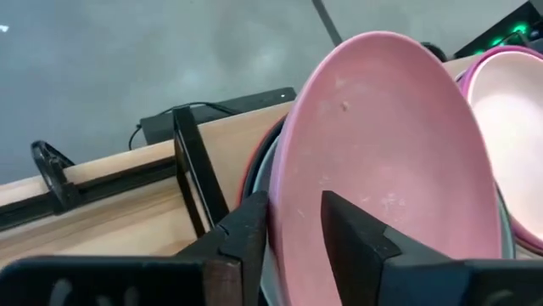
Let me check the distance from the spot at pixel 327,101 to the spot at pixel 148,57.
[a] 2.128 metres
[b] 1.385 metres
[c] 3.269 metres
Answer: b
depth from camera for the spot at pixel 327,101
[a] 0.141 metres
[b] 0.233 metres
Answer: a
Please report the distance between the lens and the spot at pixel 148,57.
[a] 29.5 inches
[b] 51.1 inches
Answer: b
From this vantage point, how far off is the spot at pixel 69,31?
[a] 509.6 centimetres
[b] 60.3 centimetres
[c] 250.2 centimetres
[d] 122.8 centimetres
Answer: d
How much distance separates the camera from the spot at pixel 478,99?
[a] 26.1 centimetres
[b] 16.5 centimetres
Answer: a
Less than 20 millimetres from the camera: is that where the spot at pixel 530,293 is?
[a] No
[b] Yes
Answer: a
